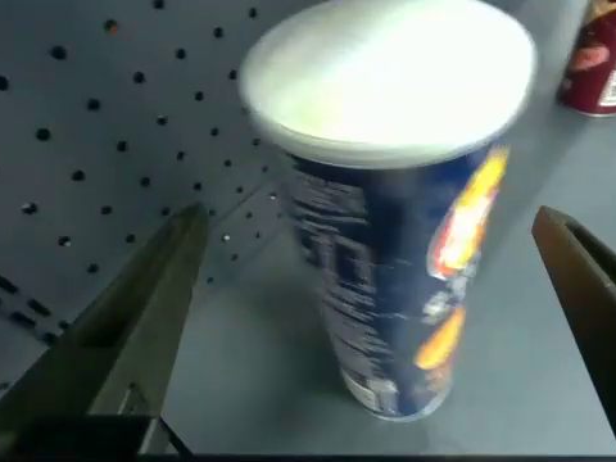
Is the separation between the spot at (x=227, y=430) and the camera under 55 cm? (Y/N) Y.
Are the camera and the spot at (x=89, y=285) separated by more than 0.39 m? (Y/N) N.
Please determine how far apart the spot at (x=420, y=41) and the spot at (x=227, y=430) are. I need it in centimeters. Around 24 cm, point to point.
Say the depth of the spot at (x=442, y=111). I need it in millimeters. I'd say 91 mm.
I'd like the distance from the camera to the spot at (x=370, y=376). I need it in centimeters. I'd say 19 cm.
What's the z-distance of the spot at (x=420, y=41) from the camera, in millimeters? It's roughly 104 mm from the lens.
